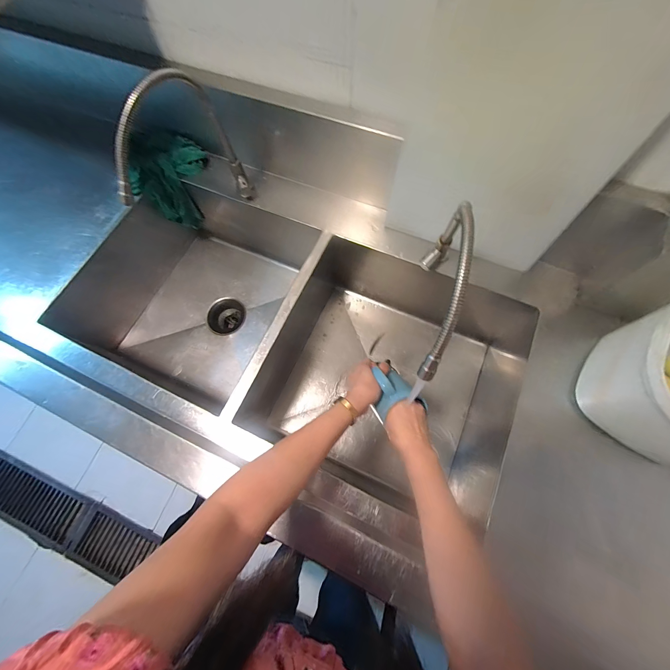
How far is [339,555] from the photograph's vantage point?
1.449ft

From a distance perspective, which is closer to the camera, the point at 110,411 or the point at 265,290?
the point at 110,411

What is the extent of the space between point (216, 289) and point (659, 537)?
1011 millimetres

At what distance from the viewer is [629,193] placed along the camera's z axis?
45.8cm

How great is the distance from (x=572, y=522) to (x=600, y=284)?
0.406 meters

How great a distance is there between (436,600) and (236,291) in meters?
0.781

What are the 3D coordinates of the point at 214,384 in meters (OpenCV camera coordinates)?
(-0.323, 0.132, 0.781)

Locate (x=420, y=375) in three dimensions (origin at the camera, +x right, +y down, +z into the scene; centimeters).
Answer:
(11.7, 5.5, 39.6)

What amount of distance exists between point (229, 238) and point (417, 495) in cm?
79.4

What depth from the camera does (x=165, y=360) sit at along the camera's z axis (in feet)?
2.573

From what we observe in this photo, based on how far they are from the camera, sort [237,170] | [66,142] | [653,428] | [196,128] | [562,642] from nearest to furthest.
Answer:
1. [653,428]
2. [562,642]
3. [237,170]
4. [196,128]
5. [66,142]

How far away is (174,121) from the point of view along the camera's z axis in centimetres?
68.1

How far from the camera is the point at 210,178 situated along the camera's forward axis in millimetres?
731

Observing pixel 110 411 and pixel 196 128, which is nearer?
pixel 110 411

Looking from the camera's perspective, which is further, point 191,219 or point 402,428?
point 191,219

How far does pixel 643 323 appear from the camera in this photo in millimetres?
442

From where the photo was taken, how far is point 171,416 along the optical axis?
0.526 meters

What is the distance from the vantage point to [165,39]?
545 mm

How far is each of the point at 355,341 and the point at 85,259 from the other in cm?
65.9

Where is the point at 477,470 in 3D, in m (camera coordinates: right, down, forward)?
(0.304, 0.288, 0.620)

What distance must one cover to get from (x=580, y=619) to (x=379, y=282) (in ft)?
2.319

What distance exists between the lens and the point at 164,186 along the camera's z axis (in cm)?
71.2

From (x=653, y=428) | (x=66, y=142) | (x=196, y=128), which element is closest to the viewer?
(x=653, y=428)
